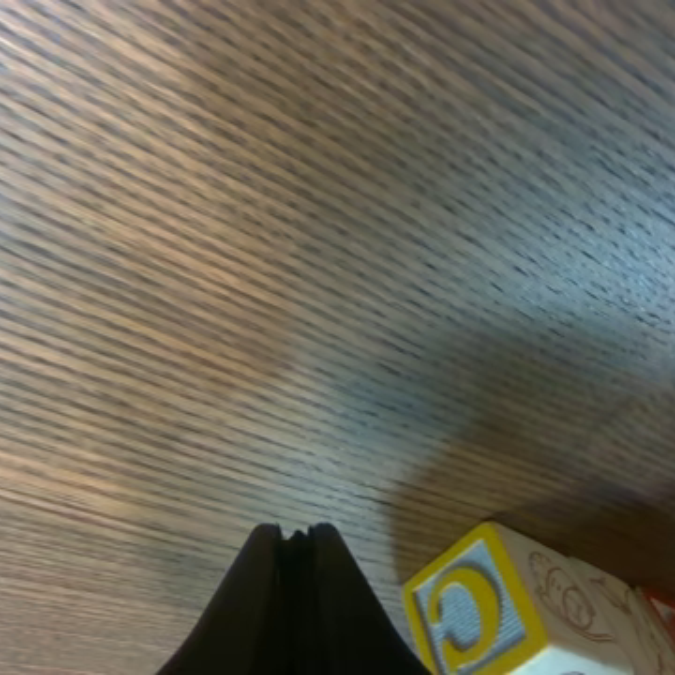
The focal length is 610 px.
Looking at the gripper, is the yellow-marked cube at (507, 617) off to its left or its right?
right

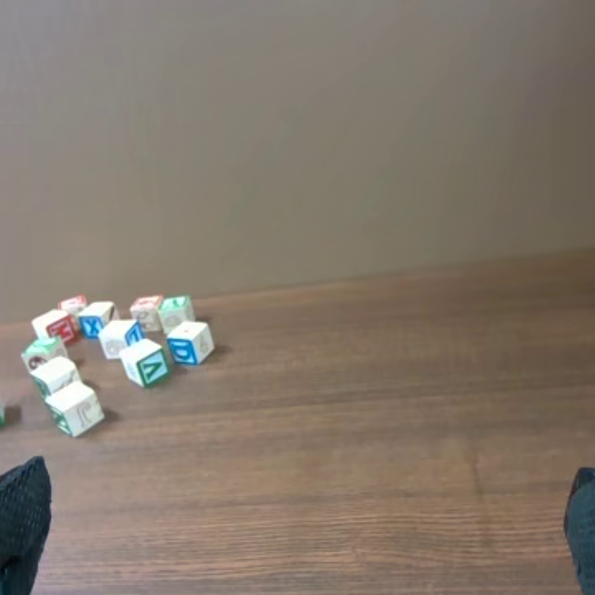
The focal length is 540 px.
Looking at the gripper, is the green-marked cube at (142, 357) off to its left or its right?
left

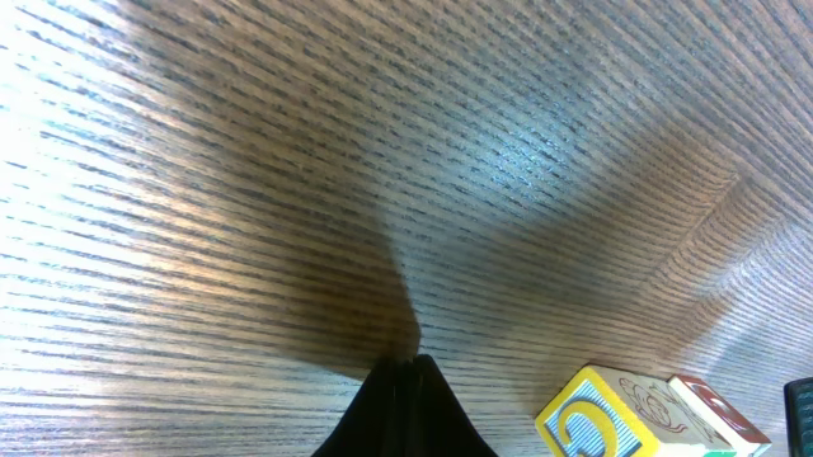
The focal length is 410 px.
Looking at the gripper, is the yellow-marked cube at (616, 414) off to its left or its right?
right

